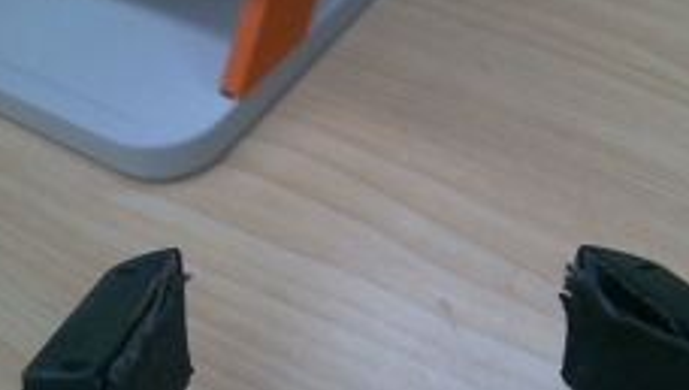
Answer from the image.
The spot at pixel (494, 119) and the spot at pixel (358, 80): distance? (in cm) 4.6 cm
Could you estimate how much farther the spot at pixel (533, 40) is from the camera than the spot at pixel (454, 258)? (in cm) 6.4 cm
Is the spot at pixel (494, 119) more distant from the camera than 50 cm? no
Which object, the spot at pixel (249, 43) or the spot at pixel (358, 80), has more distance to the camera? the spot at pixel (358, 80)
